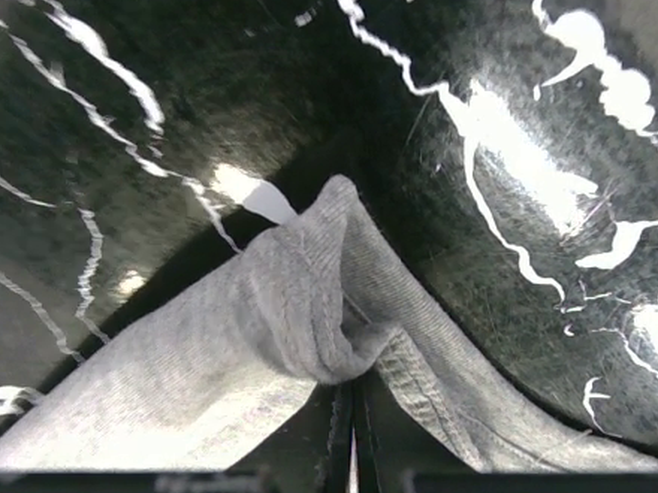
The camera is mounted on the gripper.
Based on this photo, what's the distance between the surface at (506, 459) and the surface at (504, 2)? About 12.2cm.
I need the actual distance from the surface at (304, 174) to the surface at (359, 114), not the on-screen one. About 1.7cm.
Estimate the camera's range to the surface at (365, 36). About 11.0cm.
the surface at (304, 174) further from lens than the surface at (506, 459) No.
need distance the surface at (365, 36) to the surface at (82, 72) About 5.5cm.
